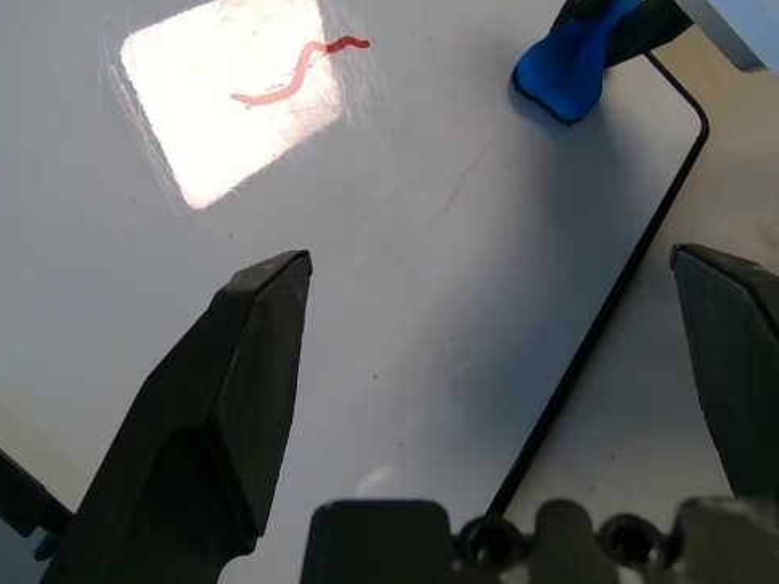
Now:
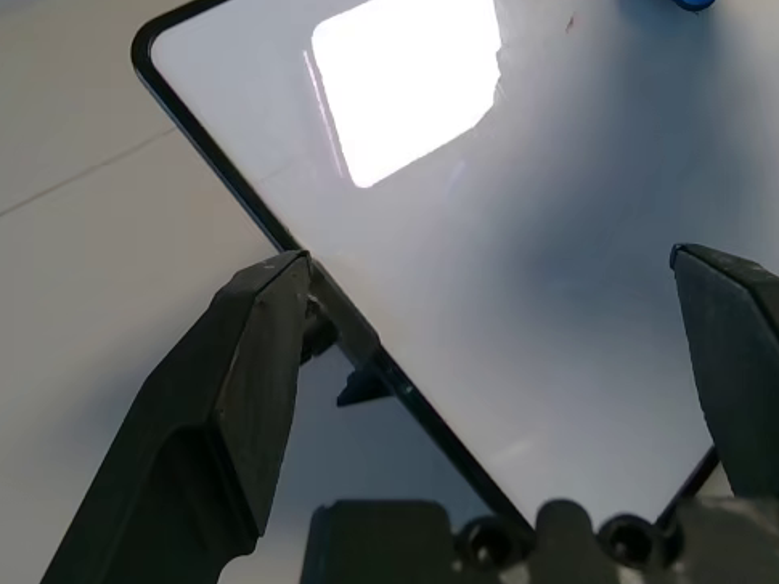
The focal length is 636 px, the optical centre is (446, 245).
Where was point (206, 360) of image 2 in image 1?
on the gripper
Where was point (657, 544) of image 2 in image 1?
on the gripper
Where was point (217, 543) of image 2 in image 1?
on the gripper
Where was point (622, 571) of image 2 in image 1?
on the gripper
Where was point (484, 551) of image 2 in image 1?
on the gripper
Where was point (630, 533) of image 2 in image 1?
on the gripper
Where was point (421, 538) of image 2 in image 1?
on the gripper
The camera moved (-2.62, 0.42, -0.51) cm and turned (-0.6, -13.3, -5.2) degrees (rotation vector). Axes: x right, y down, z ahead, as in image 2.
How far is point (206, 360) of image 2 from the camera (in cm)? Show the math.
Same point in image 1: it moves with the camera, so can't triangulate
Estimated depth ≈ 8.5 cm
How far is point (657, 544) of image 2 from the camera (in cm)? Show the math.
Same point in image 1: it moves with the camera, so can't triangulate
Estimated depth ≈ 5.8 cm
